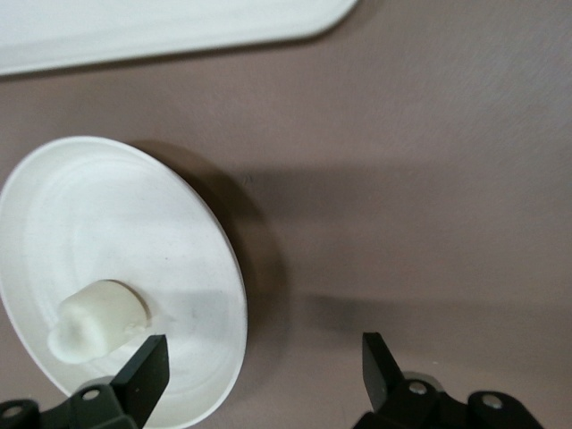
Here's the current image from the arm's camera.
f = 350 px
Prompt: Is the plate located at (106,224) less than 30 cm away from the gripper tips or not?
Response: yes

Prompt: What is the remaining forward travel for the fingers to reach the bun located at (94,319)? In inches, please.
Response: I'd say 2.3 in.

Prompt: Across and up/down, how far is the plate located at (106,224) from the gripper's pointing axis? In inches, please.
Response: Go 4.4 in to the left and 1.8 in up.

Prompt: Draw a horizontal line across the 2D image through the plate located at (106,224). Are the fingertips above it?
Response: No.

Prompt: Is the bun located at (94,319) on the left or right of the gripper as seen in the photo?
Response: It's left for the bun located at (94,319).

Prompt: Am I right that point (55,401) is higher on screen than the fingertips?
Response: No.

